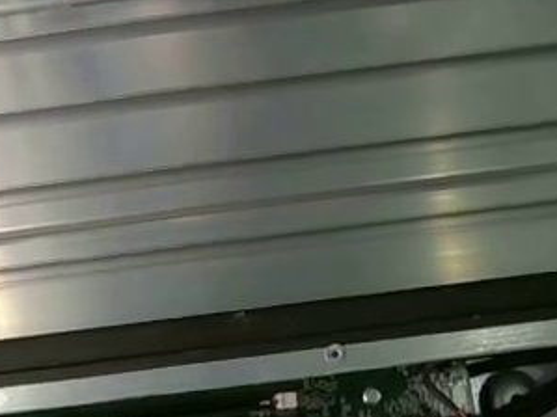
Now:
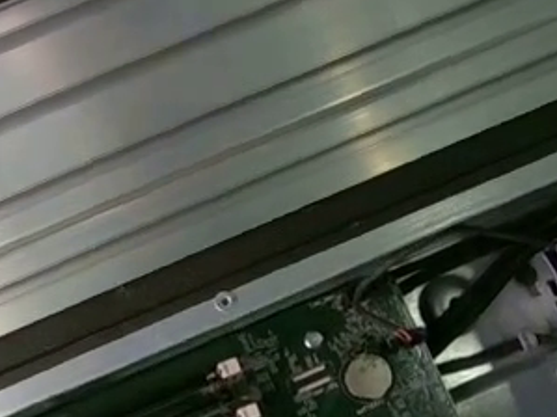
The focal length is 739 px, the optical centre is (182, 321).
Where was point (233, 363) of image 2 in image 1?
[291, 398]
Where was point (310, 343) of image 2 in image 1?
[367, 398]
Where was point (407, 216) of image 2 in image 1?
[530, 323]
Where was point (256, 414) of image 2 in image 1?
out of view
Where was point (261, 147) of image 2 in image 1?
[371, 196]
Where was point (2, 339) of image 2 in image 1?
[120, 328]
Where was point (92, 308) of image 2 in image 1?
[209, 324]
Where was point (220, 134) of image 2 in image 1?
[335, 172]
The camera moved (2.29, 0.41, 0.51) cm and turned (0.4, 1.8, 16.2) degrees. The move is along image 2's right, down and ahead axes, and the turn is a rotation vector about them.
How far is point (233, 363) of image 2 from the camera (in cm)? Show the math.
In image 1: (291, 398)
Lens distortion: small
Corrected for the turn = (291, 398) rotated by (-0.4, -1.8, -16.2) degrees = (286, 373)
Parallax in x = 286 − 233 = 53 px
Pixels from centre = 286 − 182 = 104 px
Depth = (focal length × move right − pixels from centre × move ahead) ÷ parallax = (739 × 2.29 − 104 × 0.51) ÷ 53 = (1692.31 − 53.04) ÷ 53 = 1639.27 ÷ 53 = 30.9 cm
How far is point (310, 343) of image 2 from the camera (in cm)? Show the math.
In image 1: (367, 398)
Lens distortion: small
Corrected for the turn = (367, 398) rotated by (-0.4, -1.8, -16.2) degrees = (358, 351)
Parallax in x = 358 − 310 = 48 px
Pixels from centre = 358 − 182 = 176 px
Depth = (focal length × move right − pixels from centre × move ahead) ÷ parallax = (739 × 2.29 − 176 × 0.51) ÷ 48 = (1692.31 − 89.76) ÷ 48 = 1602.55 ÷ 48 = 33.4 cm
